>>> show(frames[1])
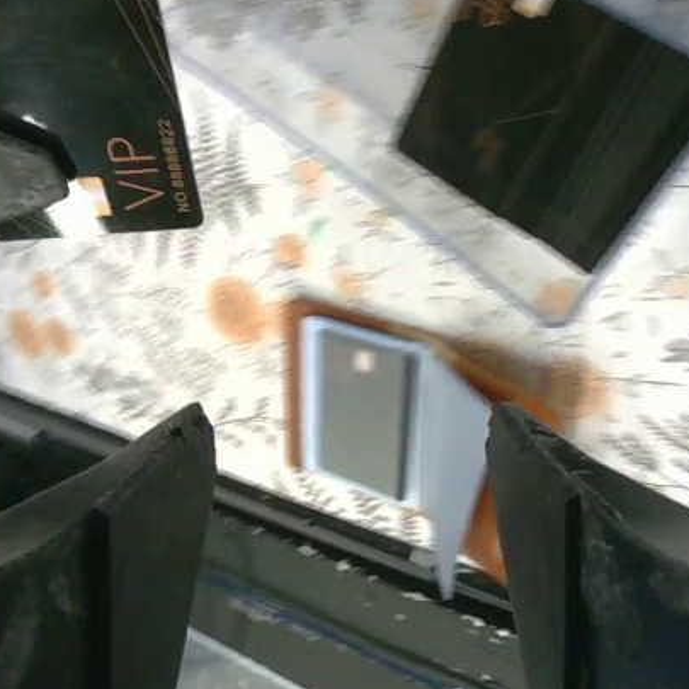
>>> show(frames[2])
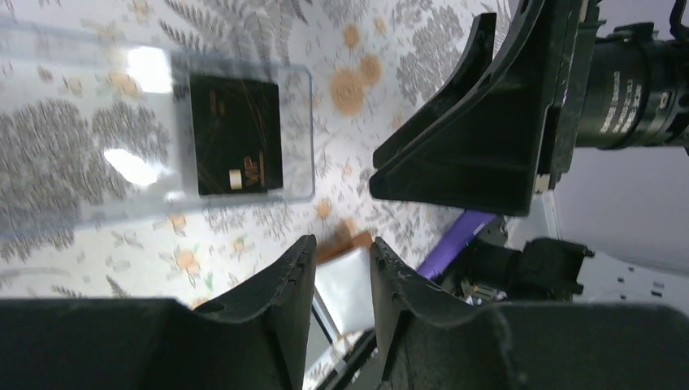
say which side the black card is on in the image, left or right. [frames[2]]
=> left
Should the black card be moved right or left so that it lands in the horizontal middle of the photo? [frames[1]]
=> left
